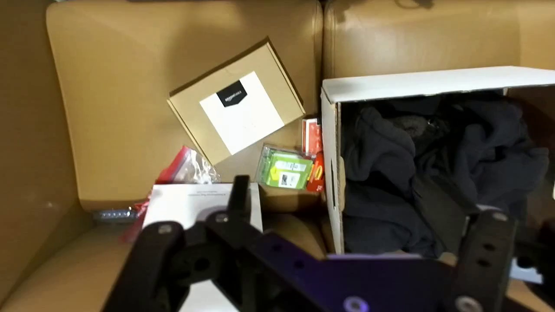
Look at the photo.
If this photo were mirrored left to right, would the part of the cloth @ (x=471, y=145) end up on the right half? no
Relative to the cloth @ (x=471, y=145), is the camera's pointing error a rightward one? no
